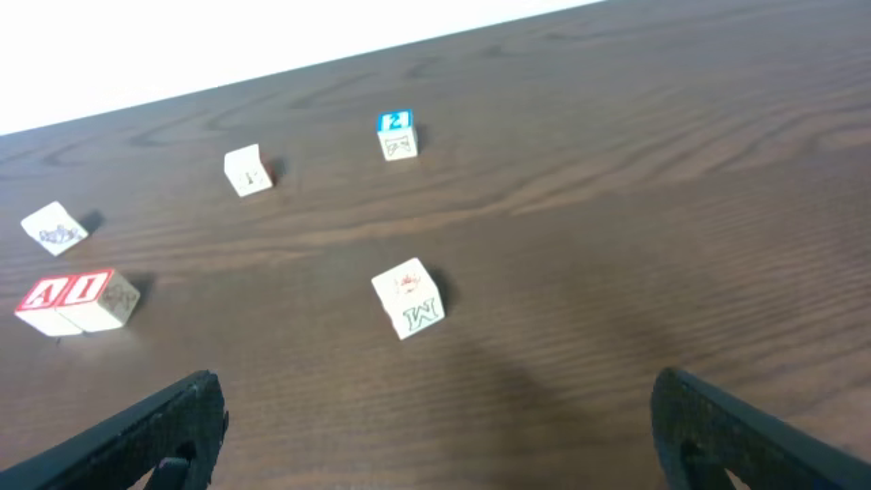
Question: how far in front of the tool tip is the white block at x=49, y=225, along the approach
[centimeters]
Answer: 26.4 cm

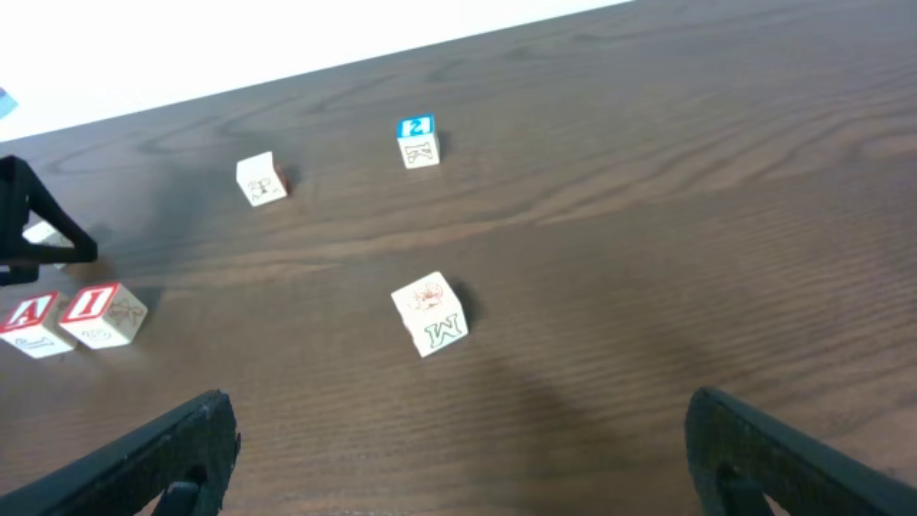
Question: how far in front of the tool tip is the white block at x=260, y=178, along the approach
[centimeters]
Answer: 29.4 cm

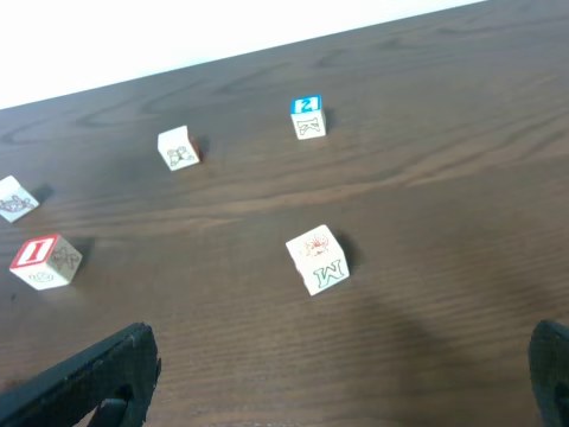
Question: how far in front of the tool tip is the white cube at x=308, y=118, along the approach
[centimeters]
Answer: 30.4 cm

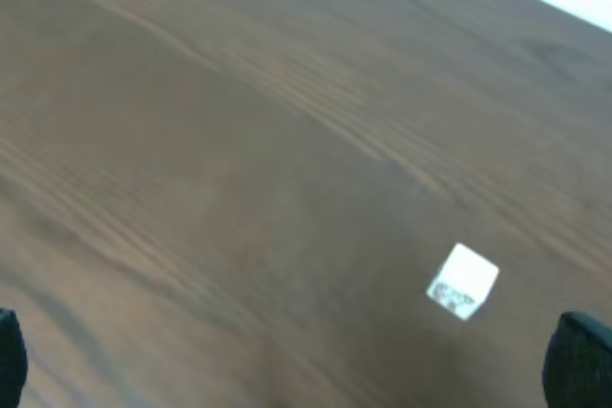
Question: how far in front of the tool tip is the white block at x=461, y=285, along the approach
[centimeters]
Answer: 21.0 cm

